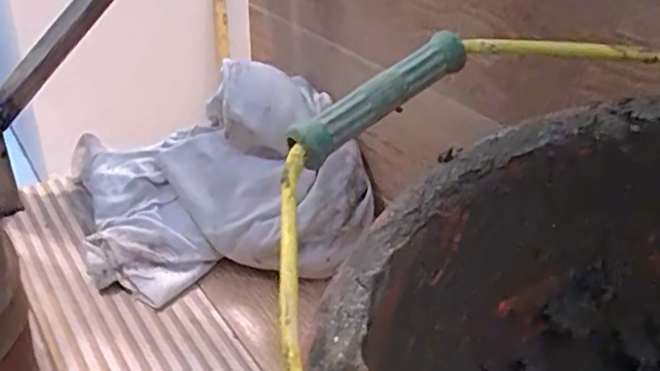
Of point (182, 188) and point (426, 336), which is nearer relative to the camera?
point (426, 336)

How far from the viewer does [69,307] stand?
401 millimetres

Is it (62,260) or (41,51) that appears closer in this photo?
(62,260)

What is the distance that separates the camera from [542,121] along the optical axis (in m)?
0.221

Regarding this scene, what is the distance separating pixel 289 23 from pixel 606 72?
29.2cm

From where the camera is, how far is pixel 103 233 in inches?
16.90

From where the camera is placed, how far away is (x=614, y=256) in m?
0.255

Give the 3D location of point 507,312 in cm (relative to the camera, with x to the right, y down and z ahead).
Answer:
(7.4, 5.3, 25.5)

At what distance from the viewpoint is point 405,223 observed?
19.7 cm

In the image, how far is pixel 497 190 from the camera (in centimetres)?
21.8

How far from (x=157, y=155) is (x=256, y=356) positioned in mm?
184

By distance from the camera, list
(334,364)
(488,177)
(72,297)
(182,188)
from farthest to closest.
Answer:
1. (182,188)
2. (72,297)
3. (488,177)
4. (334,364)

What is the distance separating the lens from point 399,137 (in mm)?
447

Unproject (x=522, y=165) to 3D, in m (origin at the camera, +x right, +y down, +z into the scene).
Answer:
(0.069, -0.007, 0.220)

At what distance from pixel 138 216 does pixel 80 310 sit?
0.246 ft

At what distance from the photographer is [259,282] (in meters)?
0.428

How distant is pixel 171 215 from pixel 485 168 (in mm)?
288

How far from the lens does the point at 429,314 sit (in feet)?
0.706

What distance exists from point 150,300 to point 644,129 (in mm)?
313

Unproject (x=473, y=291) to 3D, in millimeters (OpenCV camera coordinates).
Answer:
(55, 41, 236)

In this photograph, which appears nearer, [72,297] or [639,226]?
[639,226]

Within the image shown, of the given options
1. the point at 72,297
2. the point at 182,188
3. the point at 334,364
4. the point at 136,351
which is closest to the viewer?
the point at 334,364

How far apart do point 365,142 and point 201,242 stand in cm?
14.5
